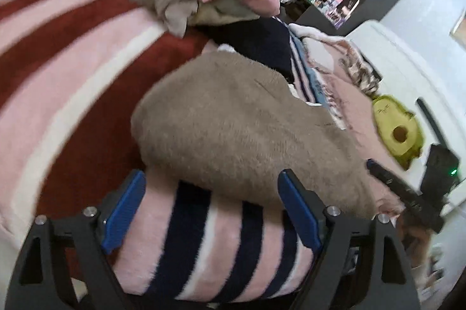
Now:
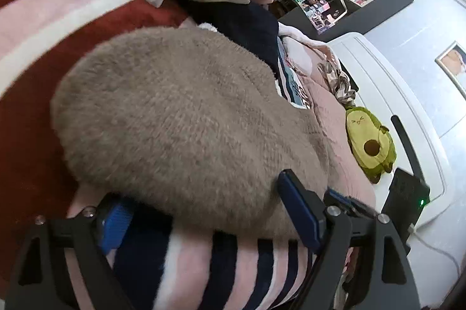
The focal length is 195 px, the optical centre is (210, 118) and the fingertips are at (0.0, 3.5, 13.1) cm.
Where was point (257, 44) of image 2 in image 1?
[272, 54]
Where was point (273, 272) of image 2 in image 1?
[297, 248]
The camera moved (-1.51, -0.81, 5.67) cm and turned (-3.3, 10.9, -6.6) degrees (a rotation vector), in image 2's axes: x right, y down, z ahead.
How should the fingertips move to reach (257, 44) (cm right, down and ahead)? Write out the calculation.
Match in image 1: (272, 54)
Lens distortion: too large to triangulate
Depth ≈ 32.2 cm
Right of the camera ≈ 8.3 cm
Down from the camera ≈ -13.2 cm
Offset = (right, down, depth) − fingertips = (8.3, -13.2, 32.2) − (0.0, 3.5, 13.1) = (8.3, -16.7, 19.1) cm
Between the fingers? no
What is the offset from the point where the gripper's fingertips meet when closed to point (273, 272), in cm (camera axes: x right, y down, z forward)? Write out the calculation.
Match in image 1: (297, 248)
Lens distortion: too large to triangulate
Depth ≈ 15.4 cm
Right of the camera ≈ 6.8 cm
Down from the camera ≈ 16.8 cm
Offset = (right, down, depth) − fingertips = (6.8, 16.8, 15.4) − (0.0, 3.5, 13.1) = (6.8, 13.3, 2.3) cm
Between the fingers? no
